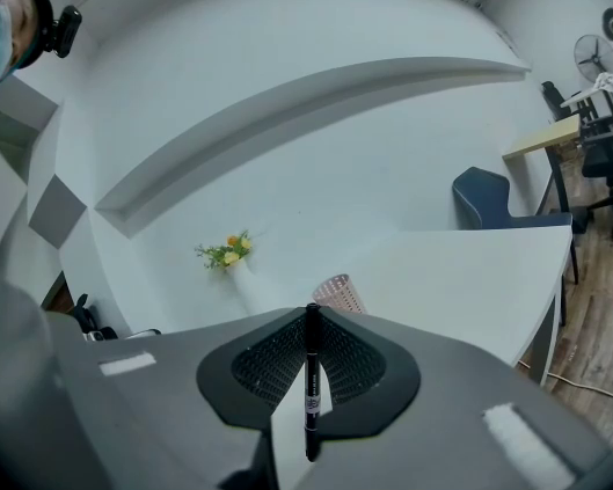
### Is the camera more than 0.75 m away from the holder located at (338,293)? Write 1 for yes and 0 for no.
0

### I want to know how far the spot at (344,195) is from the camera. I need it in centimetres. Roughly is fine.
68 cm

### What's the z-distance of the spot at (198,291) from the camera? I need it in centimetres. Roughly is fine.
67 cm

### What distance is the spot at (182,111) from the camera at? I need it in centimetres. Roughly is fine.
46 cm

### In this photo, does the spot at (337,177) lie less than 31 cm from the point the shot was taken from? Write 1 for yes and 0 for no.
0

